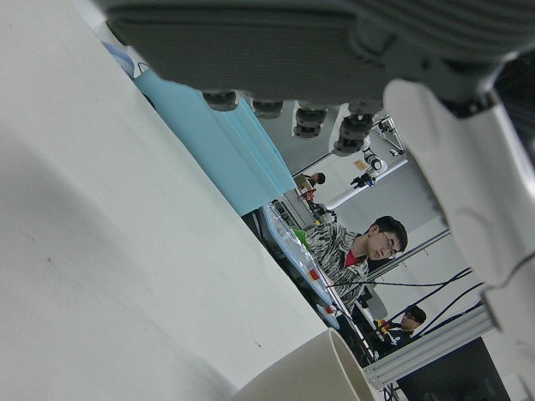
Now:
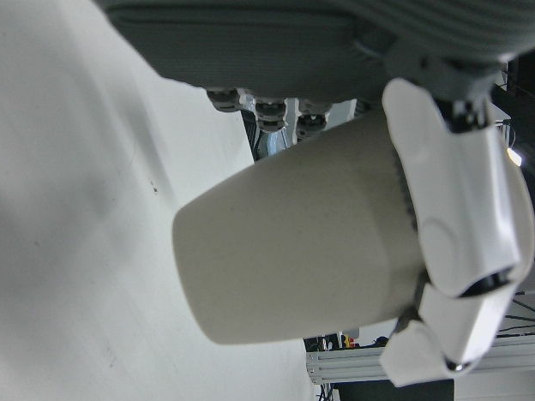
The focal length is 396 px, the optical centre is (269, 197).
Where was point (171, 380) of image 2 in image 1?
out of view
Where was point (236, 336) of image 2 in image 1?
out of view
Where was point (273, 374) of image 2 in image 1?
out of view
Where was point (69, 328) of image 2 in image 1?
out of view
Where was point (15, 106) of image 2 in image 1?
[217, 366]
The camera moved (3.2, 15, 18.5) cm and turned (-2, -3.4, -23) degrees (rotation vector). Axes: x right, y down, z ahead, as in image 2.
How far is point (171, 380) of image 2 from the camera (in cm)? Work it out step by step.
Match in image 1: out of view, so can't triangulate
Depth ~ 26.3 cm
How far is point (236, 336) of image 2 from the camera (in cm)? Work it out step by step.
Match in image 1: out of view, so can't triangulate
Depth ~ 12.9 cm
